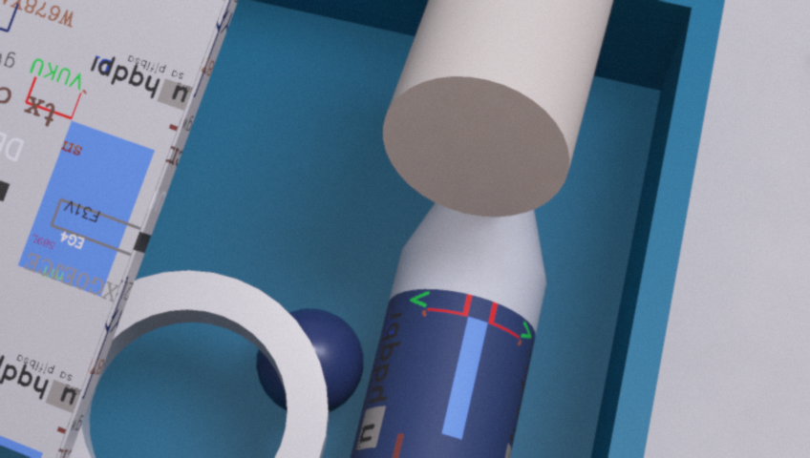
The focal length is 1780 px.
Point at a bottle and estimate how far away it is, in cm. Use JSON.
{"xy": [456, 340], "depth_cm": 67.3}
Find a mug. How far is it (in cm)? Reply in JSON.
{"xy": [494, 101], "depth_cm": 60.9}
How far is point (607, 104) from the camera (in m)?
0.79
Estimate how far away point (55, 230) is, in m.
0.65
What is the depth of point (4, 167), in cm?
65.5
